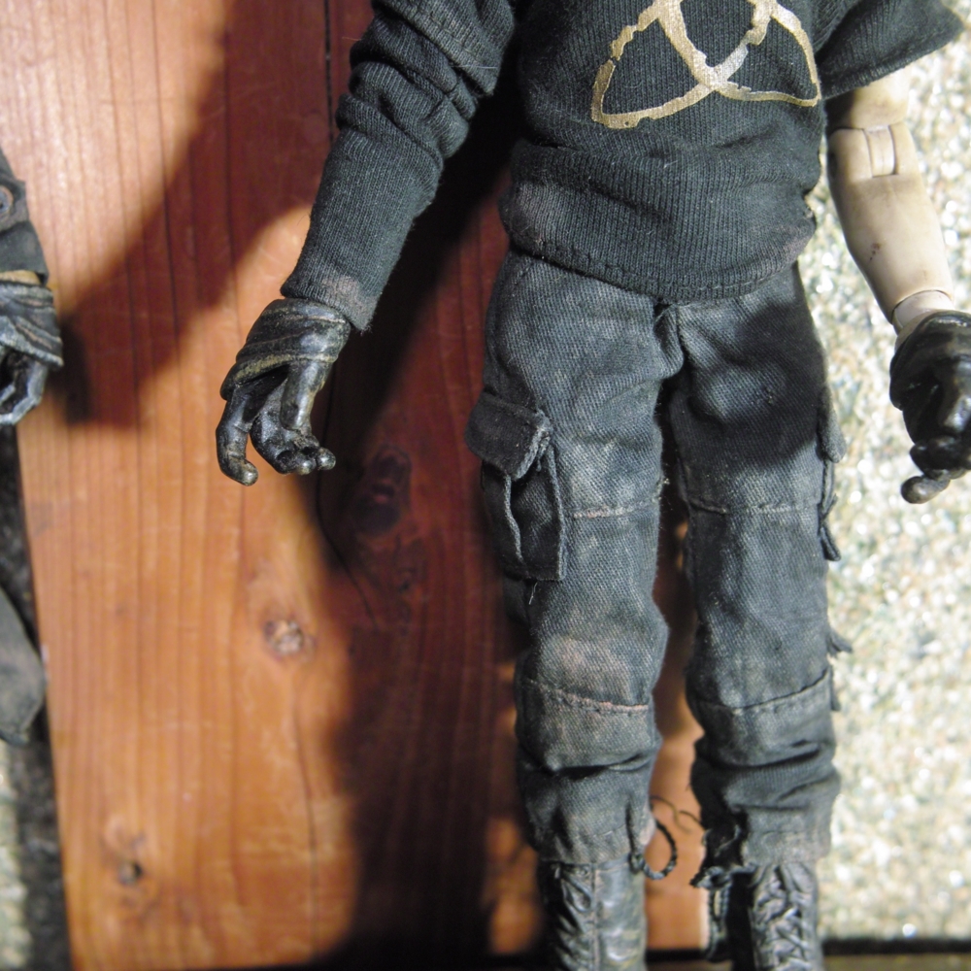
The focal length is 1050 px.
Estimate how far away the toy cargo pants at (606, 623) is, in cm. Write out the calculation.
Edges: (598, 278), (598, 862)
Actual span ≈ 13.4 cm
Apparent span = 862 − 278 = 584 px
Distance from the camera = focal length × actual span / apparent span = 1050 × 13.4 / 584 = 24.1 cm
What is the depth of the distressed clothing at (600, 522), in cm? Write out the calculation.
Edges: (593, 278), (589, 863)
Actual span ≈ 13.4 cm
Apparent span = √((593 − 589)² + (863 − 278)²) = 585 px
Distance from the camera = focal length × actual span / apparent span = 1050 × 13.4 / 585 = 24.1 cm
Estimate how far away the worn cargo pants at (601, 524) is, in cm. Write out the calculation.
Edges: (589, 277), (585, 865)
Actual span ≈ 13.5 cm
Apparent span = √((589 − 585)² + (865 − 277)²) = 588 px
Distance from the camera = focal length × actual span / apparent span = 1050 × 13.5 / 588 = 24.1 cm
